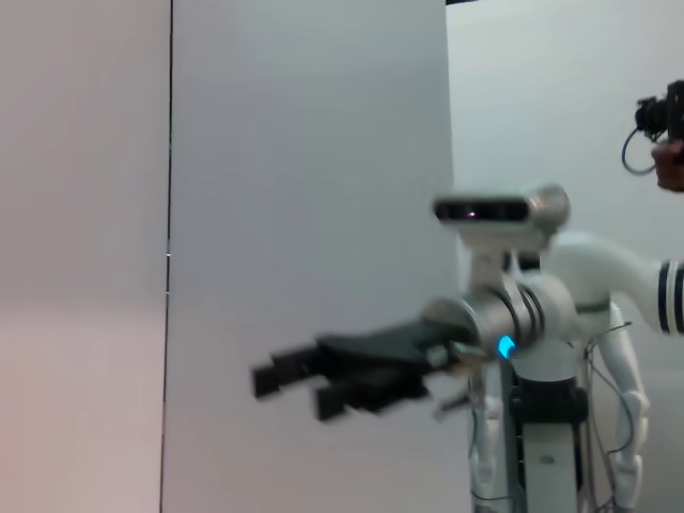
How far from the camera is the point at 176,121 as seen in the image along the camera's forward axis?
935mm

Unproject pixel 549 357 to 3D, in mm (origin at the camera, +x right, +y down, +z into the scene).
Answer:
(737, 337, 2248)

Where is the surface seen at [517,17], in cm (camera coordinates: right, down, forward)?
(77.4, -102.6, 278.3)

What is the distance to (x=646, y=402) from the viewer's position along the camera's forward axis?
6.897 ft

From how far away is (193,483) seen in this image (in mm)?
850

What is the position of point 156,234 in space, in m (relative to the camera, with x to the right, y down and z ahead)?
(-0.242, -0.034, 0.886)

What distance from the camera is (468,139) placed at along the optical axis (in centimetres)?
275.7

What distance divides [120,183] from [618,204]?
7.499 feet

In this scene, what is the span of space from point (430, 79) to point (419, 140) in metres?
0.083

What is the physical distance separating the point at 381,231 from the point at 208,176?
258 mm

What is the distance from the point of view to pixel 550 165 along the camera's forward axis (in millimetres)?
2682

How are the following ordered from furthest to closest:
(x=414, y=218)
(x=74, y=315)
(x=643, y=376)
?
1. (x=643, y=376)
2. (x=414, y=218)
3. (x=74, y=315)

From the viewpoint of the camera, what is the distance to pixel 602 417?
2.298m

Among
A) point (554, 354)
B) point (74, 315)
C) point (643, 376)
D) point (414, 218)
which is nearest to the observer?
point (74, 315)

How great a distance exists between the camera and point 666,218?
8.481 feet

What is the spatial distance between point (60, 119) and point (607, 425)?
213.0 cm

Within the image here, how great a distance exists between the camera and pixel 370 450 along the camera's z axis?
81.2 cm

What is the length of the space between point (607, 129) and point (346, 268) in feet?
7.130

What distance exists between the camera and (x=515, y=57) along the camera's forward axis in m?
2.763

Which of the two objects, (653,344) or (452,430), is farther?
(653,344)

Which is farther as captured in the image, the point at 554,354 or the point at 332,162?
the point at 554,354

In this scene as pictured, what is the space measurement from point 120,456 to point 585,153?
7.766ft

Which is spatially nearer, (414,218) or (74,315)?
(74,315)
